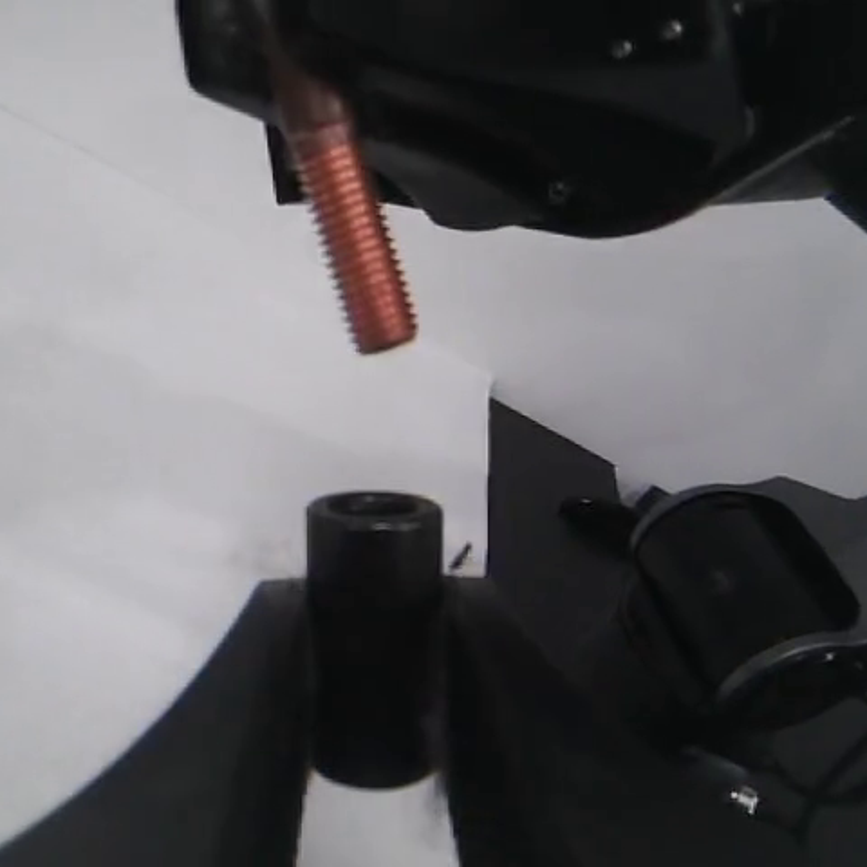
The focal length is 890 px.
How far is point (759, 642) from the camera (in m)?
0.379
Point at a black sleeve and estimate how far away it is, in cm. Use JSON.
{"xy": [369, 649], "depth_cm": 10.4}
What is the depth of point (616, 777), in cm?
7.2
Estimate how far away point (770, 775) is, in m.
0.509
